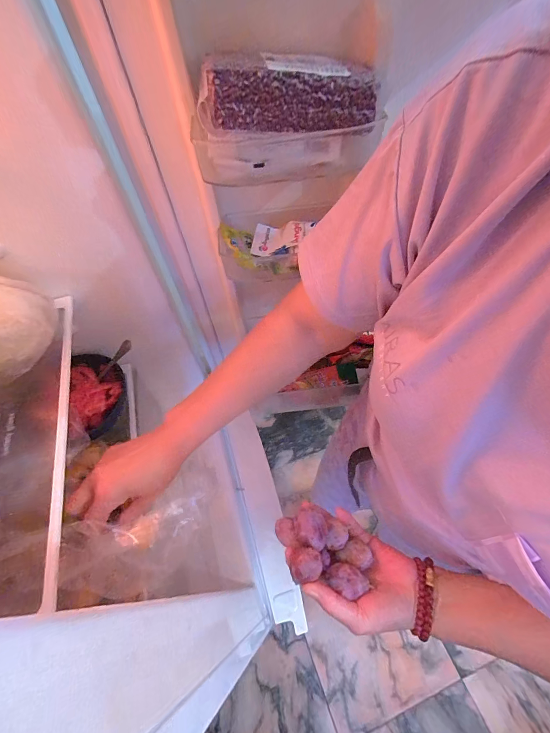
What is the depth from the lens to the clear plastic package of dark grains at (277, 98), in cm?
27.8
